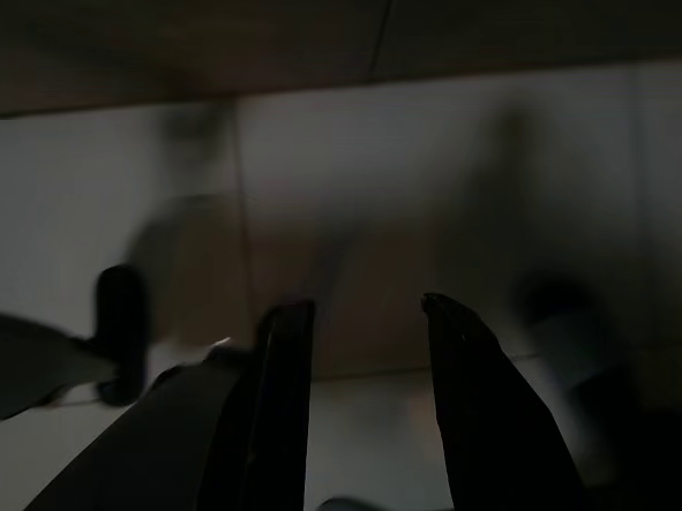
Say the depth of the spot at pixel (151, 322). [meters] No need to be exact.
Its depth is about 0.63m.
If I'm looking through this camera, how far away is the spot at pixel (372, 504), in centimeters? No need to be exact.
It's about 63cm away.
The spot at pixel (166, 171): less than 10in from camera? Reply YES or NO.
NO.
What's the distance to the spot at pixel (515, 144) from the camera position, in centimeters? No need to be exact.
63cm.
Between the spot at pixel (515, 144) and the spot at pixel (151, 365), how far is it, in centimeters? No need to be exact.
Roughly 58cm in a straight line.
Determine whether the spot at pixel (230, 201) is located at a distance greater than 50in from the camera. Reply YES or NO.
NO.
